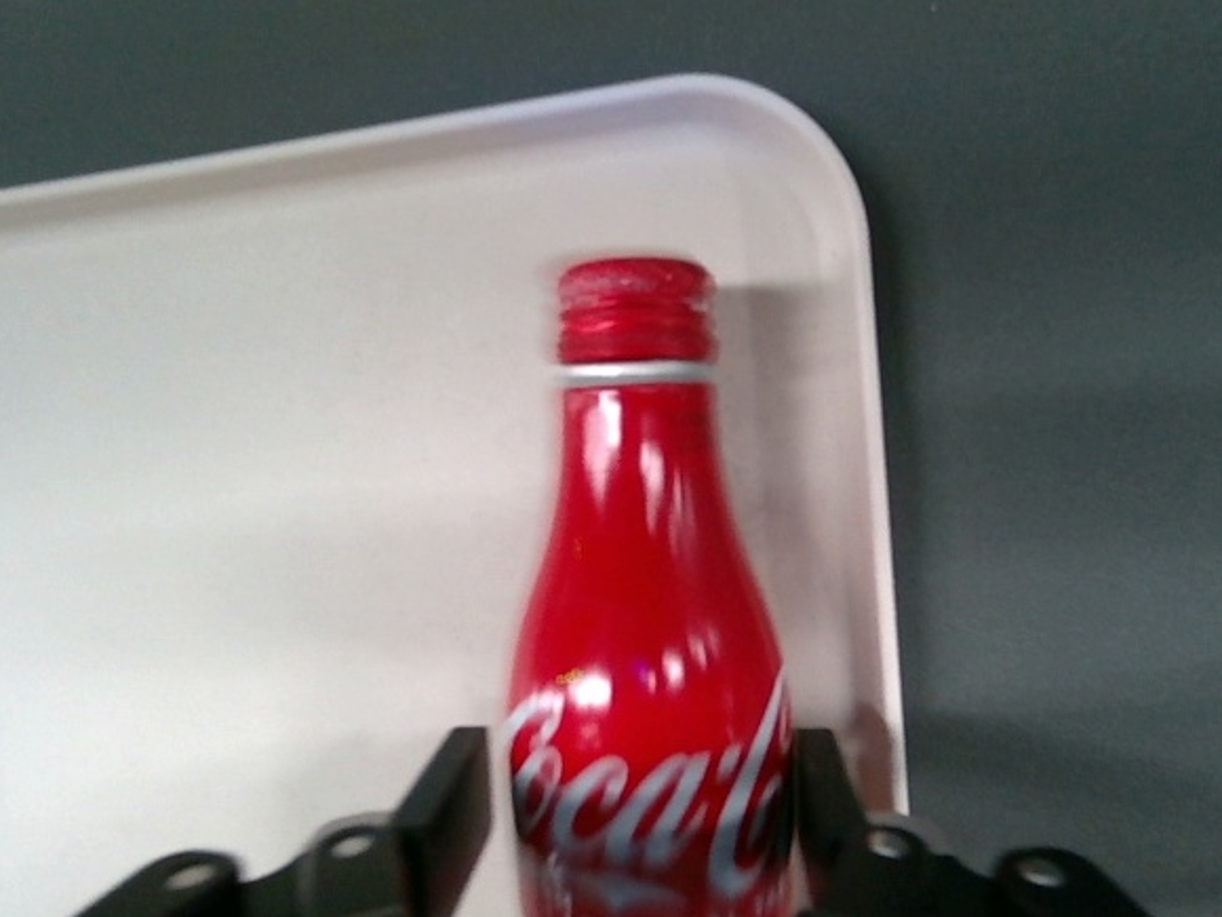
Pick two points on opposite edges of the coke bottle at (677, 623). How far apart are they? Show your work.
Real size ≈ 4.0 cm
Edges: (523, 626), (770, 622)
Apparent size = √((770 − 523)² + (626 − 622)²) = 247 px
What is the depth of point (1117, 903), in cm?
9.1
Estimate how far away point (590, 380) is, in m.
0.131
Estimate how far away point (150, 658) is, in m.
0.197
